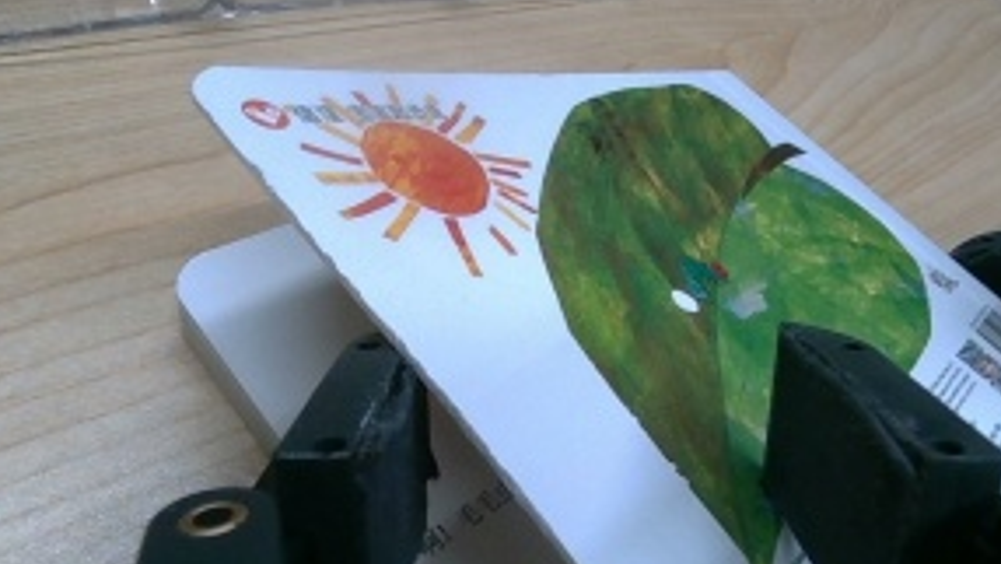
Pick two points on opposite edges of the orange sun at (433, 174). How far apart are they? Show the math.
True size ~ 3.4 cm
Edges: (320, 122), (527, 218)
Apparent size = sqrt((527 - 320)**2 + (218 - 122)**2) = 228 px
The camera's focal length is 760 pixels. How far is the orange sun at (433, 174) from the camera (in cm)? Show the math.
Distance from the camera = focal length * true size / apparent size = 760 * 3.4 / 228 = 11.3 cm
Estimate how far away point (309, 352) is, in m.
0.14
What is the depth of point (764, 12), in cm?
31.2
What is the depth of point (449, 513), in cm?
11.4
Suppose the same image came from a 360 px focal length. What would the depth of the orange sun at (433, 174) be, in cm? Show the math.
Distance from the camera = focal length * true size / apparent size = 360 * 3.4 / 228 = 5.4 cm
